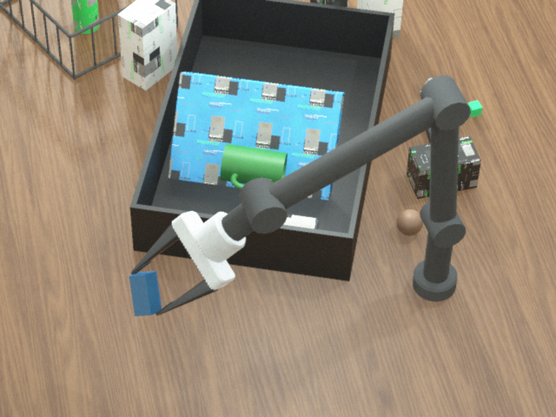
Query: depth from camera for the mug at <251, 164>
Reply in plain English.
Result: 2.98 m or so.
Query: How far is the box at <250, 124> from me, looking through this camera? Reply in plain English.
Result: Roughly 3.04 m.
Query: What distance separates the block at <145, 293> from the camera? Reply in plain English.
Result: The camera is 2.68 m from the block at <145, 293>.
